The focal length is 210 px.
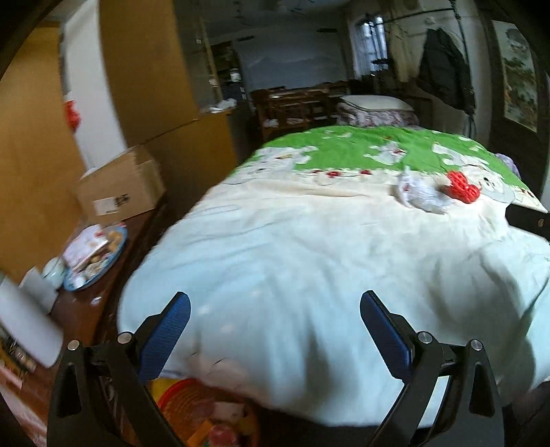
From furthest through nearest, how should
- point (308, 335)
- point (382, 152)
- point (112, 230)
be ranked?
point (112, 230) → point (382, 152) → point (308, 335)

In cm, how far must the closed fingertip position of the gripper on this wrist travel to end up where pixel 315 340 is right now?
7.9

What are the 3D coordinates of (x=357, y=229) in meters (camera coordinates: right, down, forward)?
(0.108, -0.007, 0.270)

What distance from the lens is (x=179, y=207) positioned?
1.002 metres

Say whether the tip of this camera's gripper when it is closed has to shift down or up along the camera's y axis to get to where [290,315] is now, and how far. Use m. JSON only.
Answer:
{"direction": "down", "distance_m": 0.043}

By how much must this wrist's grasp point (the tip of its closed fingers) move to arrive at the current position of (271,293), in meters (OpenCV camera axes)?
(-0.006, 0.028, 0.089)

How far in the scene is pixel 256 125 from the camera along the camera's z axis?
1.805 metres

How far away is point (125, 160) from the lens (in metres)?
0.624

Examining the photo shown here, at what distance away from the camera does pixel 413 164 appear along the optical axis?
0.388 metres

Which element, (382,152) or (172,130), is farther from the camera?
(172,130)

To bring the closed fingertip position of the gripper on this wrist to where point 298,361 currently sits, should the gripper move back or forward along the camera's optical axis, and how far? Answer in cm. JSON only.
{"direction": "forward", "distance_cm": 2.7}

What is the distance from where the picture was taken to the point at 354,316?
0.178 metres

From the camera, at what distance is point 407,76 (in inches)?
54.84

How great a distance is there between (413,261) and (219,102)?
5.480 ft

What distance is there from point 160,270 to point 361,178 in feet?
1.259

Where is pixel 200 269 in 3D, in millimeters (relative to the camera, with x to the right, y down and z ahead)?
(-100, 46, 263)

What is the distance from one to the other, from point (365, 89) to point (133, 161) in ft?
11.404

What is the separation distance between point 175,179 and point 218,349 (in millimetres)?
935

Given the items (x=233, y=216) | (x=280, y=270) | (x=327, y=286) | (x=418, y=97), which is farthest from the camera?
(x=418, y=97)

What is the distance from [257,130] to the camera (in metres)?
1.836

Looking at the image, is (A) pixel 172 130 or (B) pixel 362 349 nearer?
(B) pixel 362 349

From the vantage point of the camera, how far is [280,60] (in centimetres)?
274.3

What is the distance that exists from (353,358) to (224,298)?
0.149 metres

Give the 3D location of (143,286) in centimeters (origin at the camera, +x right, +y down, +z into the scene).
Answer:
(-19.4, 7.6, 25.9)

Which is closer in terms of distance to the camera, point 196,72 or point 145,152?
point 145,152

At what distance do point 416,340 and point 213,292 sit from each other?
216 mm

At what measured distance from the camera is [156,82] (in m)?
0.642
